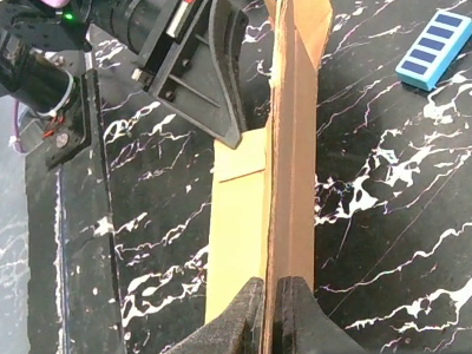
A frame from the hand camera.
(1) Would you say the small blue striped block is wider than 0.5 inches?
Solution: yes
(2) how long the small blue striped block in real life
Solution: 2.4 inches
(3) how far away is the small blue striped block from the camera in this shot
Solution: 13.3 inches
